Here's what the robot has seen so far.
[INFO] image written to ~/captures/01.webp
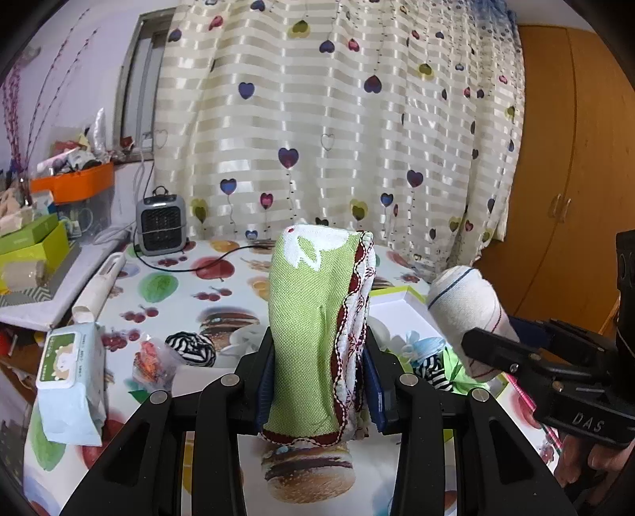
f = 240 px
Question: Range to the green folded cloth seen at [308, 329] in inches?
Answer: 3.8 inches

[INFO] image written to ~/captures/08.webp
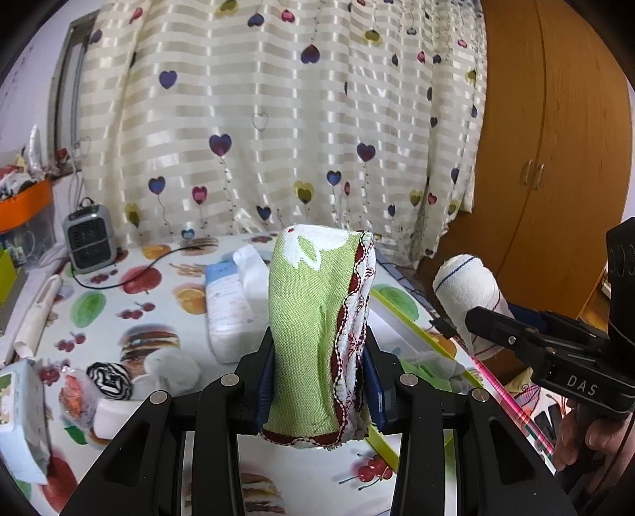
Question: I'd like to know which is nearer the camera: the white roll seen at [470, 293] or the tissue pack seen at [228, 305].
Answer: the white roll

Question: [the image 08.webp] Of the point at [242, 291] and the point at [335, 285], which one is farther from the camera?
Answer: the point at [242, 291]

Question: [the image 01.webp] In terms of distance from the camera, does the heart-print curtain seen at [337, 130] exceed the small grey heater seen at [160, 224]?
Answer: yes

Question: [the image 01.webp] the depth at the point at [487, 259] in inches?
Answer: 37.4 inches

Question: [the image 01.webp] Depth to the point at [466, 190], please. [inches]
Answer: 34.1 inches

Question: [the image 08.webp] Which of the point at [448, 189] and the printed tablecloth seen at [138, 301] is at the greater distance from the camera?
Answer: the point at [448, 189]

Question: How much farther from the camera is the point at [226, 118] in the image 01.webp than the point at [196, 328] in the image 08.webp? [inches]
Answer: 8.3 inches

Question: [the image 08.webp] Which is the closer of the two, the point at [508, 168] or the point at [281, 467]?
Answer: the point at [281, 467]

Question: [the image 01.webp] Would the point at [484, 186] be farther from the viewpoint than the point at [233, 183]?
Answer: yes

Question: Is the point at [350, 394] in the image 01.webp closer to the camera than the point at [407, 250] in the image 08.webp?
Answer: yes

